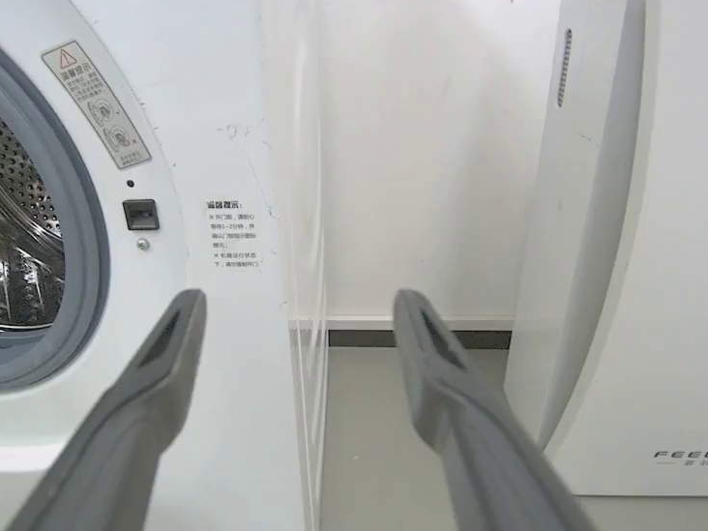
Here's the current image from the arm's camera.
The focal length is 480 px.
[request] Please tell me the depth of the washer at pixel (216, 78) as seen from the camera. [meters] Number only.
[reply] 0.259
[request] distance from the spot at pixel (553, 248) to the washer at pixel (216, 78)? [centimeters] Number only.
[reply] 47.2
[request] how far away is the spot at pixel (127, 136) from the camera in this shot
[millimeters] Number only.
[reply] 290
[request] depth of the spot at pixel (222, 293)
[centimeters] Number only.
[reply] 31.8
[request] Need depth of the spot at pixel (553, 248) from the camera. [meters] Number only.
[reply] 0.603
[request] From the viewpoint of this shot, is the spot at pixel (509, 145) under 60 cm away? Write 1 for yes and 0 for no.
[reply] 0
